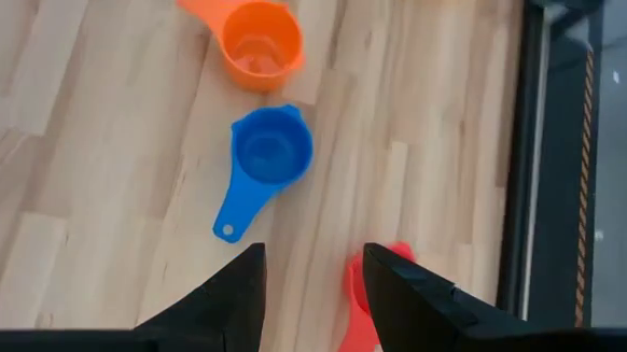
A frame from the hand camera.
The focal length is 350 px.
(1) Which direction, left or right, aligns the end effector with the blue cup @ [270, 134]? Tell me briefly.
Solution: Left, I think.
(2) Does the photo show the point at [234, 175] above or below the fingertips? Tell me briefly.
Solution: In the photo, the point at [234, 175] is above the fingertips.
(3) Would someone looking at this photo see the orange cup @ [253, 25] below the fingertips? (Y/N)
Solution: N.
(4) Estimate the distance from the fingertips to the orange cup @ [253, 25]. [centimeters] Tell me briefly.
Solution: That's about 33.6 cm.
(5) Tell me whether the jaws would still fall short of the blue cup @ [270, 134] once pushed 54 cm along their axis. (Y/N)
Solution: N.
